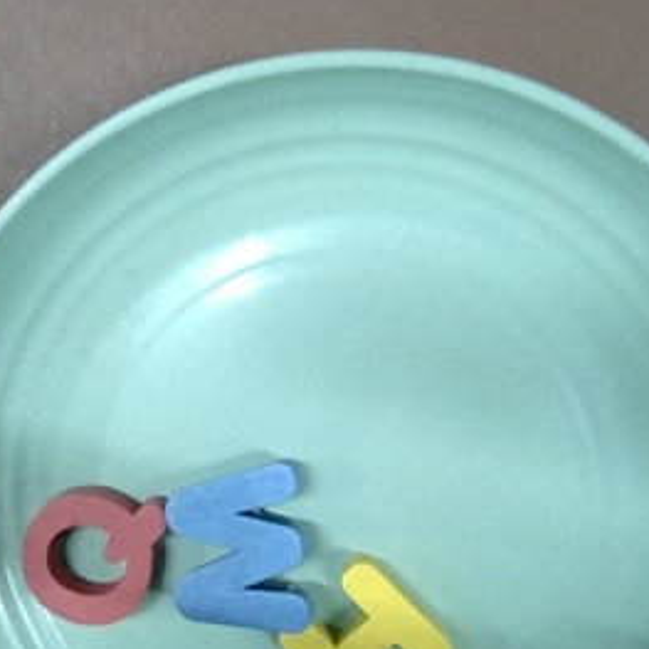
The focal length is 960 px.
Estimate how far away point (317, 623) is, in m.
0.23
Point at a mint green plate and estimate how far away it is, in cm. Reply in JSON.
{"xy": [410, 277], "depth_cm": 21.4}
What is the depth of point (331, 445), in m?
0.22
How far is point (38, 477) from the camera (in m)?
0.23
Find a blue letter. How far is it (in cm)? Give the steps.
Location: (213, 512)
Opposite edges: (229, 474), (244, 624)
Size in the image = sqrt((244 - 229)^2 + (624 - 474)^2) = 151 px
Physical size ≈ 3.5 cm
Distance from the camera = focal length * physical size / size in the image = 960 * 3.5 / 151 = 22.3 cm
